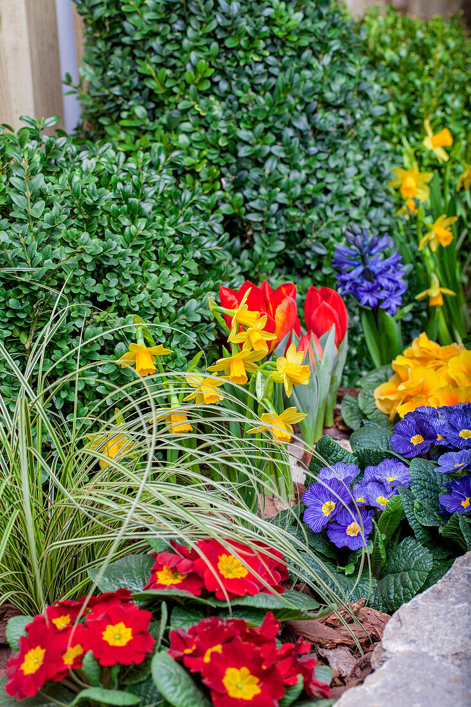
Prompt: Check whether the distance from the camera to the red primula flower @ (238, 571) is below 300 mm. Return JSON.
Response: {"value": false}

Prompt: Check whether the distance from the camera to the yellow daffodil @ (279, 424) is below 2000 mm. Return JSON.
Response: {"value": true}

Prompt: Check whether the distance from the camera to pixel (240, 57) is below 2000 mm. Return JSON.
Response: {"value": true}

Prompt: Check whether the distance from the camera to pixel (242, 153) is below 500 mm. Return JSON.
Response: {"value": false}

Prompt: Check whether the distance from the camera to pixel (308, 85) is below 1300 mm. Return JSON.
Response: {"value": true}

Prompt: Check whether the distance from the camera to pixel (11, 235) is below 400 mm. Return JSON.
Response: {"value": false}

